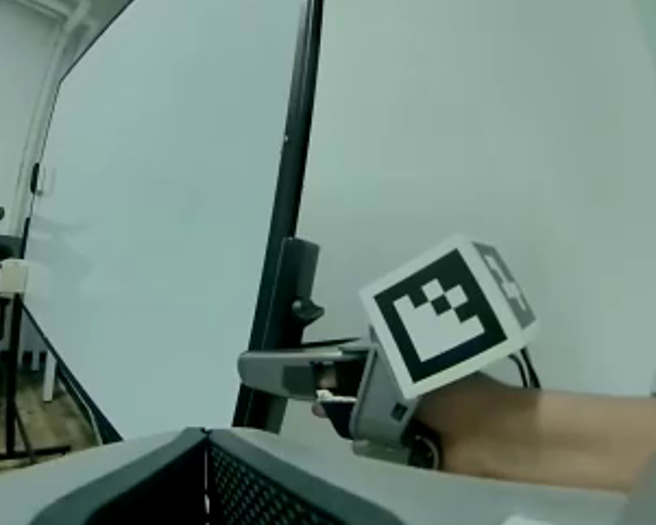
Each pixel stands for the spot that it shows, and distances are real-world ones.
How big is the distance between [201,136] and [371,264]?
0.555m

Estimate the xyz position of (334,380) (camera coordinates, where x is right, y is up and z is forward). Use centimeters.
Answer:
(0.7, -7.7, 21.6)

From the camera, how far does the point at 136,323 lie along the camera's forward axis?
0.370 m

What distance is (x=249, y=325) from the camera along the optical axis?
0.276 meters

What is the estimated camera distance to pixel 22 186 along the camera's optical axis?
170.5 centimetres

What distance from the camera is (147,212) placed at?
39.2cm

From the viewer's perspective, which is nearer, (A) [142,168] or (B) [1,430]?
(A) [142,168]

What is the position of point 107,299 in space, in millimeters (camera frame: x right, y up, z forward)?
(-332, -58, 425)

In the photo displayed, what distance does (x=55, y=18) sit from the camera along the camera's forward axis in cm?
170.1

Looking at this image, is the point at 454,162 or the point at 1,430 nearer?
the point at 454,162

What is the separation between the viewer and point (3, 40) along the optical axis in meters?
1.392

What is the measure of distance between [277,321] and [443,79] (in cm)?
80.0

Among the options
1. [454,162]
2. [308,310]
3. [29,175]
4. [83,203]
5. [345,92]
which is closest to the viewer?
[308,310]

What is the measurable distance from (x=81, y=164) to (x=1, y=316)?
5.397ft

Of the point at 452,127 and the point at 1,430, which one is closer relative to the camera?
the point at 452,127

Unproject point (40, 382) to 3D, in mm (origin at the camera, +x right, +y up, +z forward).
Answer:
(-1907, -859, 1587)

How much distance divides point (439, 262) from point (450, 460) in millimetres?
117

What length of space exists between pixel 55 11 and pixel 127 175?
278.0 centimetres

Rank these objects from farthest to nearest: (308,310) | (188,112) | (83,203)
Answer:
(83,203)
(188,112)
(308,310)

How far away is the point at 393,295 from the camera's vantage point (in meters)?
0.189

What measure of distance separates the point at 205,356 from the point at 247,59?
32.0 cm

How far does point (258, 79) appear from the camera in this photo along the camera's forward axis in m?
0.310

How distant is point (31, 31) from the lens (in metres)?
1.572
